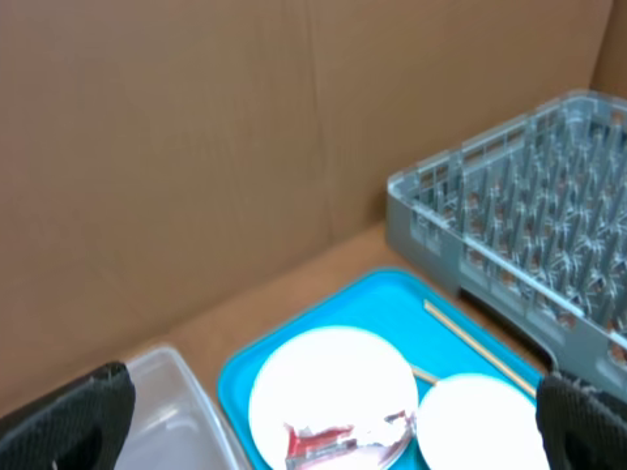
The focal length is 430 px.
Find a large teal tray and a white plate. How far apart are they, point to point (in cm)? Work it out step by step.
Large teal tray: pixel (378, 306), depth ≈ 59.2 cm
White plate: pixel (333, 380), depth ≈ 50.7 cm
Gap in the image plane ≈ 9.7 cm
Depth gap = 59.2 − 50.7 = 8.5 cm
Straight-line distance = √(gap in the image plane² + depth gap²) = √(9.7² + 8.5²) = 12.9 cm
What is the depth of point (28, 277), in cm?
46.4
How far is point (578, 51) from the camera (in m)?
0.82
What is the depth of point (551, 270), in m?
0.59
